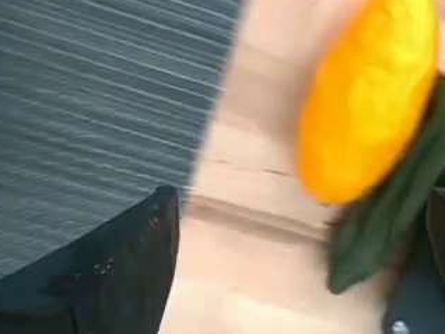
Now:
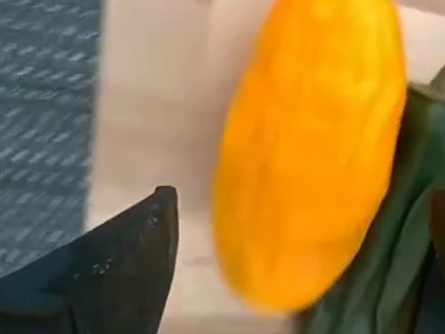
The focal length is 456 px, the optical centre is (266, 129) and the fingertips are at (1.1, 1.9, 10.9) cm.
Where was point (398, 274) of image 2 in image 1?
[409, 204]
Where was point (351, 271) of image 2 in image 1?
[378, 195]
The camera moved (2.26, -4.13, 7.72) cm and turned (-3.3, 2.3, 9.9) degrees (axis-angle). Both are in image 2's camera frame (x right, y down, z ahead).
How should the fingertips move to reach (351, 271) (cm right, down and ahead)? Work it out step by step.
Match in image 1: (378, 195)
Lens distortion: small
Without the rotation = (378, 195) rotated by (3.3, -2.3, -9.9) degrees = (366, 150)
Shift in y = 150 - 271 = -121 px
Pixels from centre = 150 - 129 = 21 px
Depth = (focal length * move down - pixels from centre * move ahead) / shift = (456 * (-4.13) - 21 * 7.72) / (-121) = (-1883.28 - 162.12) / (-121) = -2045.4 / (-121) = 16.9 cm
Right of the camera = (x - centre x) * depth / focal length = (351 - 266) * 16.9 / 456 = 3.2 cm
Down from the camera = (y - centre y) * depth / focal length = (271 - 129) * 16.9 / 456 = 5.3 cm
Offset = (right, down, depth) - fingertips = (3.2, 5.3, 16.9) - (1.1, 1.9, 10.9) = (2.1, 3.4, 6.0) cm
Is that point where the fingertips would close? no
